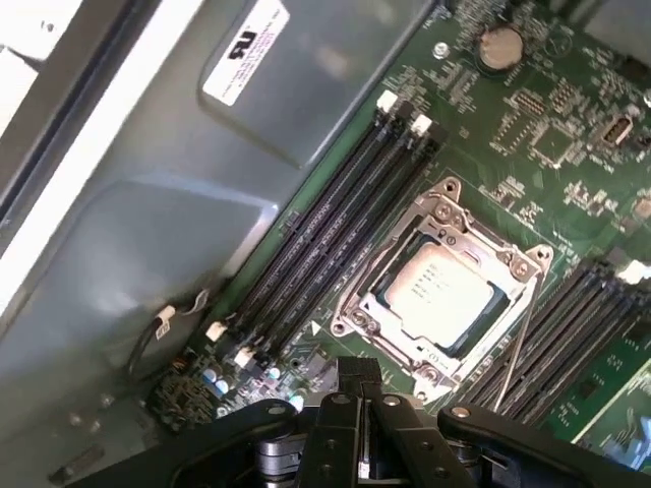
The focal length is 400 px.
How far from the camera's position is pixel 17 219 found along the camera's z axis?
0.076 metres

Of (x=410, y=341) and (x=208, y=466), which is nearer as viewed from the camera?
(x=208, y=466)

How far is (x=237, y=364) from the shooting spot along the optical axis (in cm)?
22.8

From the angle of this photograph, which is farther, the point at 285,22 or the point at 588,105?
the point at 588,105

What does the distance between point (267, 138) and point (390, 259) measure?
0.092 meters

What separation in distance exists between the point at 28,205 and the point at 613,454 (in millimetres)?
248

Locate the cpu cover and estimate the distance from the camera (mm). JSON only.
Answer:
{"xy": [432, 220], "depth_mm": 198}

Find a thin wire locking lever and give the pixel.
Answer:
(520, 341)

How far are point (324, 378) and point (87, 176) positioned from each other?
0.558 feet

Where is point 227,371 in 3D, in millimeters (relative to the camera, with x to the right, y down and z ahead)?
(-57, 70, 229)

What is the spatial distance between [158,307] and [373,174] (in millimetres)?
122

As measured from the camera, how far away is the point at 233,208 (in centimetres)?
17.4

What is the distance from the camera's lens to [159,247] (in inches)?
5.67

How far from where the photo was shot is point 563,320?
192 millimetres

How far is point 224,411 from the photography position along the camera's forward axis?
0.757 feet

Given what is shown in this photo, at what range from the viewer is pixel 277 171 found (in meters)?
0.181

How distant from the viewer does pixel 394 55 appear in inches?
7.95

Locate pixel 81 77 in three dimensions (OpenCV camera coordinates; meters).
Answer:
(-0.043, -0.030, 0.070)
